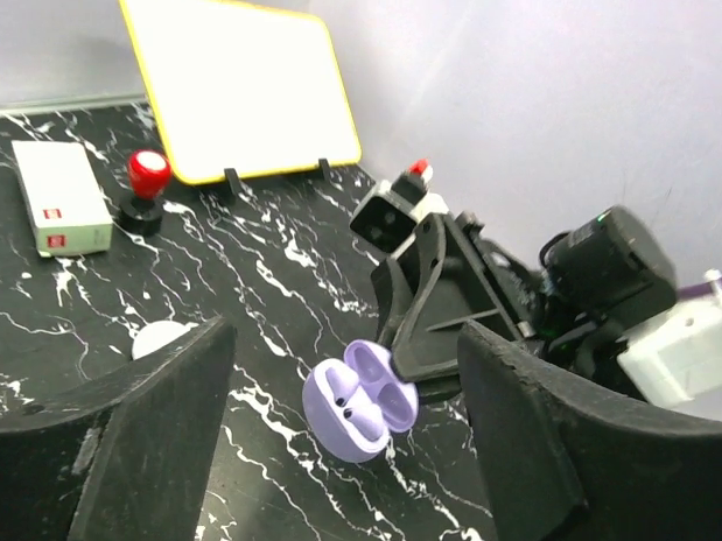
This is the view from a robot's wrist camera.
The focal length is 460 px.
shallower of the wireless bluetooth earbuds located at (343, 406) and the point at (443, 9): The wireless bluetooth earbuds located at (343, 406)
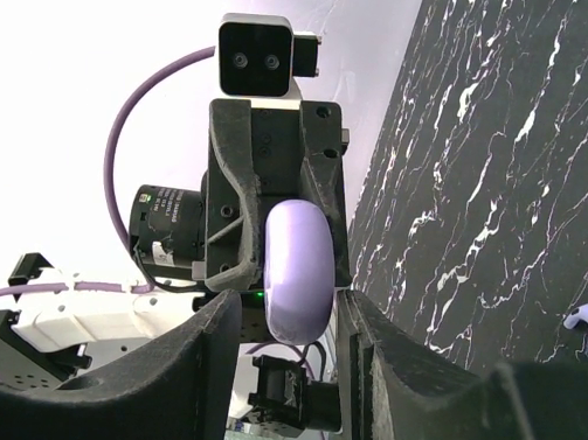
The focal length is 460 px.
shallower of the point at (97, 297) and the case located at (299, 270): The case located at (299, 270)
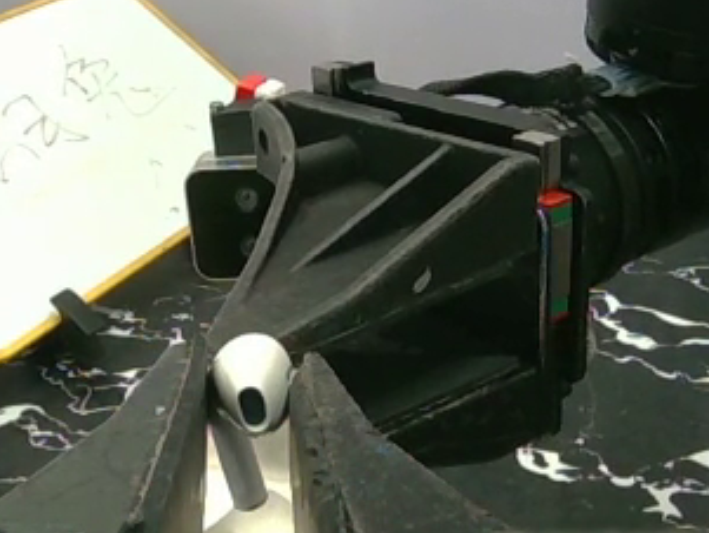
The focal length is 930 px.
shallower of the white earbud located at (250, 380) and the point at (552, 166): The white earbud located at (250, 380)
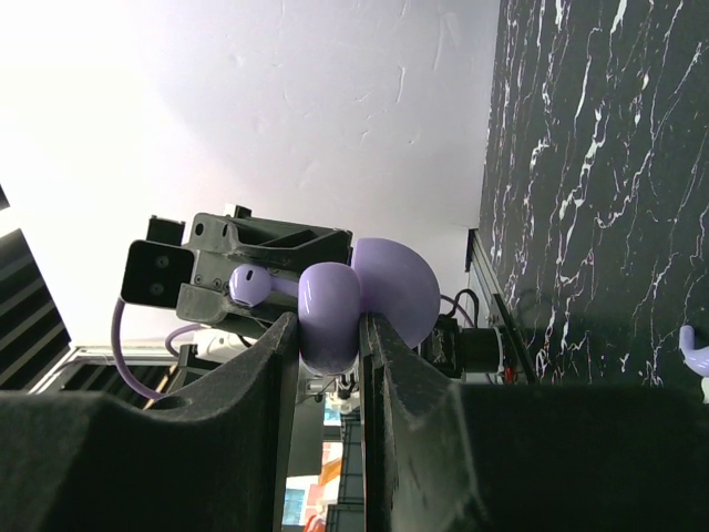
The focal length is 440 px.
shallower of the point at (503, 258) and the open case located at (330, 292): The open case located at (330, 292)
